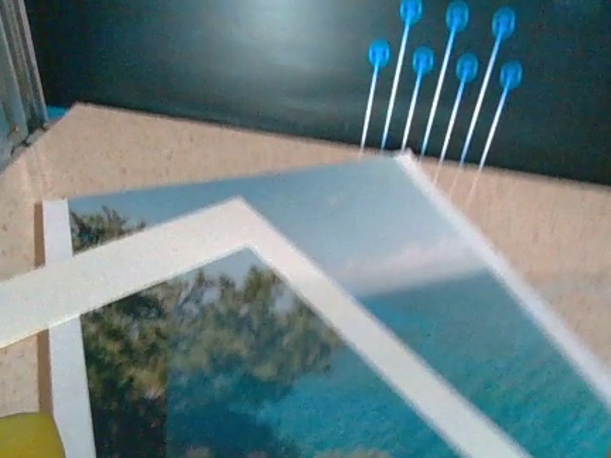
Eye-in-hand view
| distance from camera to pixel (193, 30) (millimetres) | 470 |
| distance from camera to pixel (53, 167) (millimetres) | 435 |
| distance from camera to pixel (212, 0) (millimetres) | 454 |
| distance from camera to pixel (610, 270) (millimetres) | 398 |
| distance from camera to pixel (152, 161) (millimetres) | 455 |
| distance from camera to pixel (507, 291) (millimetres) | 366 |
